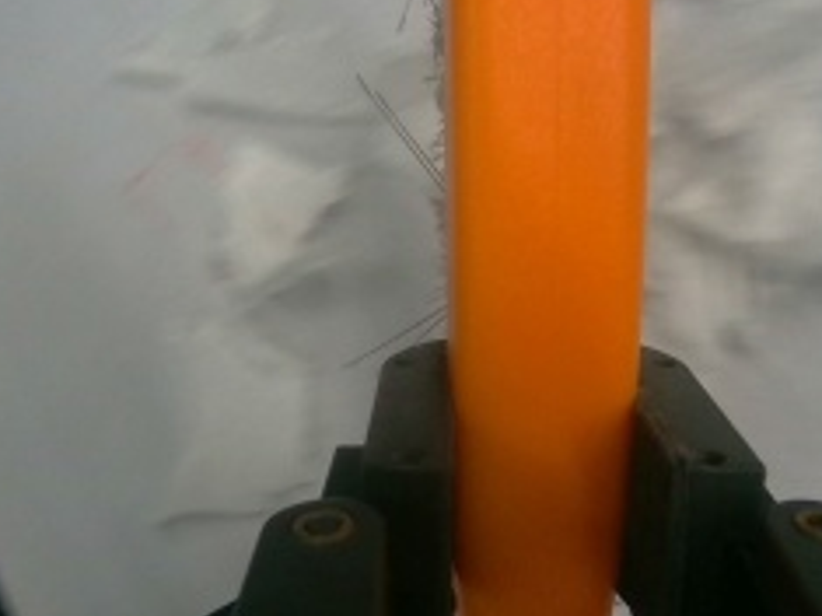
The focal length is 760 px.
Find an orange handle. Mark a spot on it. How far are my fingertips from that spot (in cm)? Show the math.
Where the fingertips would meet: pixel (520, 407), depth ≈ 11.2 cm
Orange handle: pixel (547, 1), depth ≈ 8.0 cm
Ahead = object depth - fingertip depth = 8.0 - 11.2 = -3.2 cm
Right of the fingertips ≈ 0.0 cm
Down from the fingertips ≈ -4.4 cm
Distance = √(ahead² + right² + down²) = √((-3.2)² + 0.0² + (-4.4)²) = 5.4 cm
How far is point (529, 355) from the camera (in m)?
0.086
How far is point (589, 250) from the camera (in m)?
0.084
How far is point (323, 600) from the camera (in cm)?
6.1
